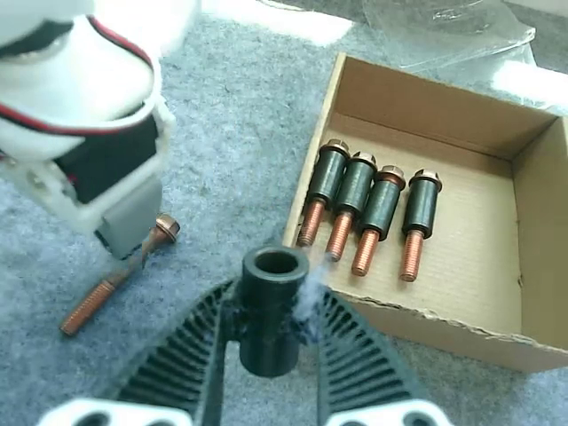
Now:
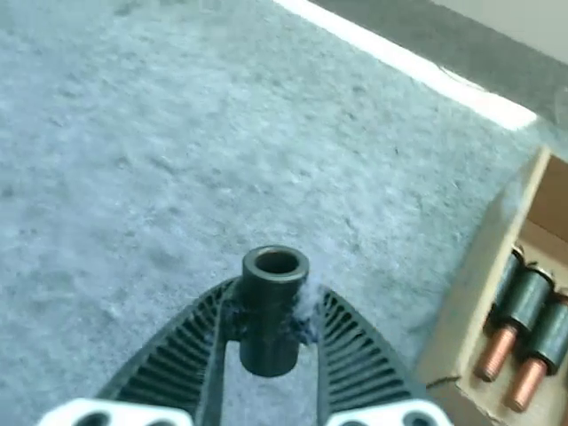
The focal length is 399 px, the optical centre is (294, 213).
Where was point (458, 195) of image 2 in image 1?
[291, 114]
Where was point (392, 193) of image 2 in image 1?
[229, 129]
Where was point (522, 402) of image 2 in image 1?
[363, 267]
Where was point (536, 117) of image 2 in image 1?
[352, 24]
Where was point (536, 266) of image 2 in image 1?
[358, 156]
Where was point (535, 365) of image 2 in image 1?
[369, 235]
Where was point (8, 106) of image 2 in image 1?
out of view
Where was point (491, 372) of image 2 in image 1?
[335, 253]
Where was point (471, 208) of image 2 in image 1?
[304, 122]
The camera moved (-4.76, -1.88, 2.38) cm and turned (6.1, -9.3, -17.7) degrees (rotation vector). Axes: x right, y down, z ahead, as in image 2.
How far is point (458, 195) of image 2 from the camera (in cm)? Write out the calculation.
Same point in image 1: (291, 114)
Lens distortion: small
With the camera's turn undone = (291, 114) rotated by (-6.1, 9.3, 17.7) degrees = (379, 170)
Parallax in x = 379 − 458 = -79 px
Pixels from centre = 379 − 294 = 85 px
Depth = (focal length × move right − pixels from centre × move ahead) ÷ parallax = (399 × (-4.76) − 85 × 2.38) ÷ (-79) = (-1899.24 − 202.3) ÷ (-79) = -2101.54 ÷ (-79) = 26.6 cm
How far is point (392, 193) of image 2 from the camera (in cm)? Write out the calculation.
Same point in image 1: (229, 129)
Lens distortion: small
With the camera's turn undone = (229, 129) rotated by (-6.1, 9.3, 17.7) degrees = (315, 167)
Parallax in x = 315 − 392 = -77 px
Pixels from centre = 315 − 294 = 21 px
Depth = (focal length × move right − pixels from centre × move ahead) ÷ parallax = (399 × (-4.76) − 21 × 2.38) ÷ (-77) = (-1899.24 − 49.98) ÷ (-77) = -1949.22 ÷ (-77) = 25.3 cm
